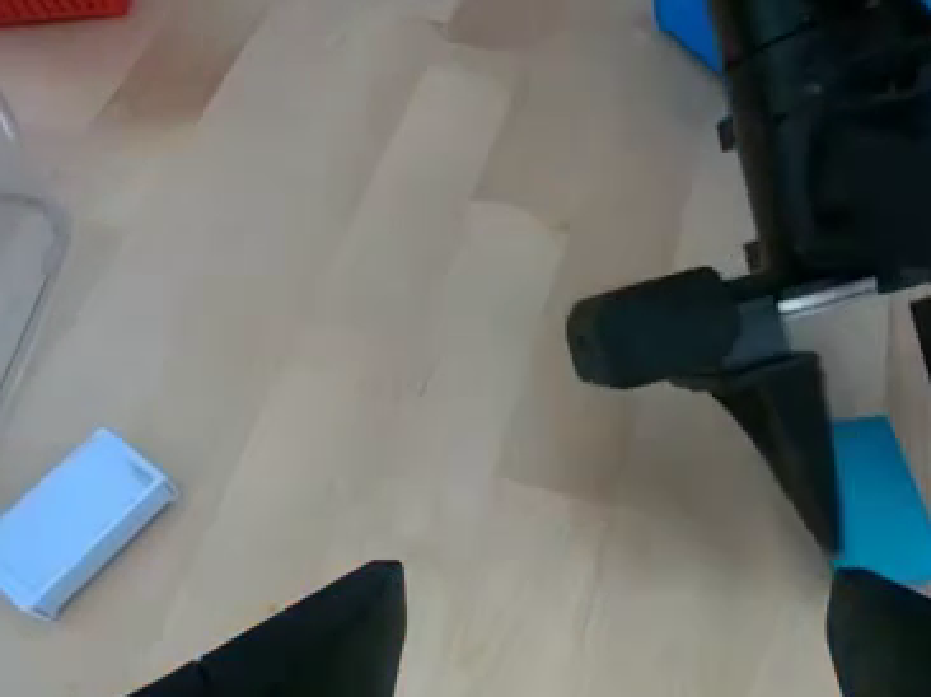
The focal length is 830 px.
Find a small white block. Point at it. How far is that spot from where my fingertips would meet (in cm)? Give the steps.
Where the fingertips would meet: pixel (613, 600), depth ≈ 11.0 cm
Small white block: pixel (39, 553), depth ≈ 27.6 cm
Forward = object depth − fingertip depth = 27.6 − 11.0 = 16.6 cm
Right of the fingertips ≈ -17.8 cm
Down from the fingertips ≈ 1.4 cm
Straight-line distance = √(forward² + right² + down²) = √(16.6² + (-17.8)² + 1.4²) = 24.4 cm
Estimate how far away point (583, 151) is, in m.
0.387
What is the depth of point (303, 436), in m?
0.316
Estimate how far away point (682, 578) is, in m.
0.293
